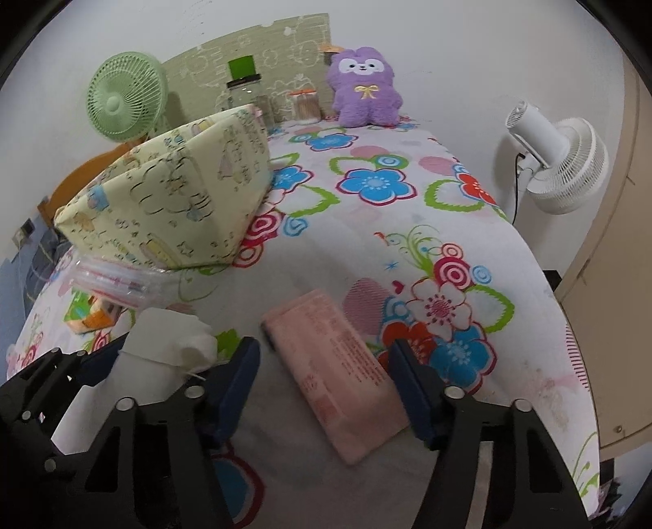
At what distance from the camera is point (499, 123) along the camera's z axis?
0.460 metres

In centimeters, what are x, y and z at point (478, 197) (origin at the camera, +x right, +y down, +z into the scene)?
(15.7, -8.3, 21.1)

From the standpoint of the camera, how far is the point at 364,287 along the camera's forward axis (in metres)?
0.154

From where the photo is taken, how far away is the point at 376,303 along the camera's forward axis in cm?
14.5

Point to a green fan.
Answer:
(126,98)

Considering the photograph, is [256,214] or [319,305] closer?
[319,305]

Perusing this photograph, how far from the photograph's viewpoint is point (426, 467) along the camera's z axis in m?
0.081

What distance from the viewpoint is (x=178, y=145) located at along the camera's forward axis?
0.235m

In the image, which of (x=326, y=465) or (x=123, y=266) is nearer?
(x=326, y=465)

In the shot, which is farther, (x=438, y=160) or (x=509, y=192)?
(x=509, y=192)

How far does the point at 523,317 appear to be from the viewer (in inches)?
4.71

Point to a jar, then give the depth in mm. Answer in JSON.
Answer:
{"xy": [245, 94], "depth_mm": 373}

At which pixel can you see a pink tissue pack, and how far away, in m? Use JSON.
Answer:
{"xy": [342, 374], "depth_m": 0.115}

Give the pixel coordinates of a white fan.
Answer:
(558,163)

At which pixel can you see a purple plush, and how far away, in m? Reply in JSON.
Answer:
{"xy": [367, 88], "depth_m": 0.364}

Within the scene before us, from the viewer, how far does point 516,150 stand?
50.0 cm

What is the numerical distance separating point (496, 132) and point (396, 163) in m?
0.514

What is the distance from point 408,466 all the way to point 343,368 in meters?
0.059

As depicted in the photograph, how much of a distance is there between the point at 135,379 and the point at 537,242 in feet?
3.807

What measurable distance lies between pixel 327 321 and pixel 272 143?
0.383 metres

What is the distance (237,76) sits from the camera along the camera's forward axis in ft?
1.139

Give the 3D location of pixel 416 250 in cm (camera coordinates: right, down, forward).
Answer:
(6.6, -2.1, 17.0)
